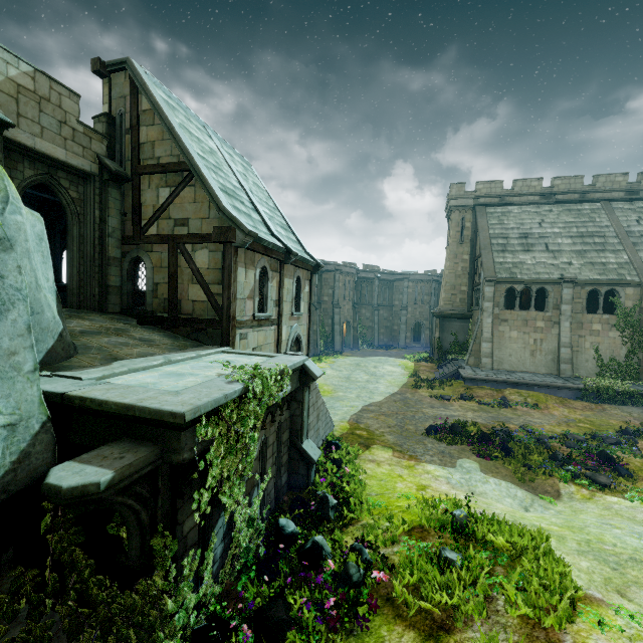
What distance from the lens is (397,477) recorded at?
10.2m

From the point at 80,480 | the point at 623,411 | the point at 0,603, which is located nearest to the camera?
the point at 80,480

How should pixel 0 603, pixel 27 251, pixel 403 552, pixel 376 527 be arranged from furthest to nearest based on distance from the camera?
pixel 376 527 > pixel 403 552 > pixel 27 251 > pixel 0 603

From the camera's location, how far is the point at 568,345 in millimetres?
22109

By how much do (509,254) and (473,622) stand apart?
25440 millimetres

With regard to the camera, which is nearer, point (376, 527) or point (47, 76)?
point (376, 527)

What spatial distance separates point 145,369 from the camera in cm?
713

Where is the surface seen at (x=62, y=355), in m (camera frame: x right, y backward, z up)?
(-5.34, -6.64, -0.70)

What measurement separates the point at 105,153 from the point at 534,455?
60.7 ft

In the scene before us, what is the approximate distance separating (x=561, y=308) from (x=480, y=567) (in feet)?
73.3

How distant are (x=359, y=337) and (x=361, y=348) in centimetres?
145

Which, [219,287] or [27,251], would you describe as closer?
[27,251]

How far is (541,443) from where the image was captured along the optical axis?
42.7 feet

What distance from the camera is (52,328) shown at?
630 cm

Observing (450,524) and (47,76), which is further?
(47,76)

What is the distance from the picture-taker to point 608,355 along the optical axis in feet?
71.5

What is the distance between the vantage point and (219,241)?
395 inches

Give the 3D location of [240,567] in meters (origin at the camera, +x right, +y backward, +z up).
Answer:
(-1.68, -6.68, -5.11)

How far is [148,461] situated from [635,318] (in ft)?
95.5

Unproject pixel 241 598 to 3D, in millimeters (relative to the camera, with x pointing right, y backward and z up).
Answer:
(-1499, -6035, -5196)

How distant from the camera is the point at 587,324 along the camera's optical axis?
73.0 feet

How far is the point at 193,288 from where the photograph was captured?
1090 cm

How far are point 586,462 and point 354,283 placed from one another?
102ft
